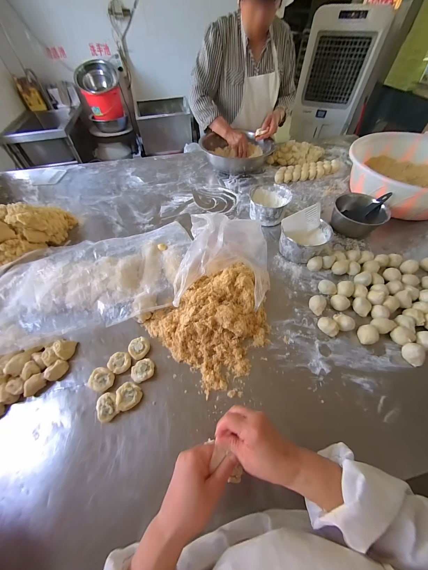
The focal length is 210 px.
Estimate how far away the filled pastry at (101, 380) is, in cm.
47.9
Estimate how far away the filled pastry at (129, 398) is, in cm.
45.9
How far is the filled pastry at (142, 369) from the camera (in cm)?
49.0
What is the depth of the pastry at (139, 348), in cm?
51.9
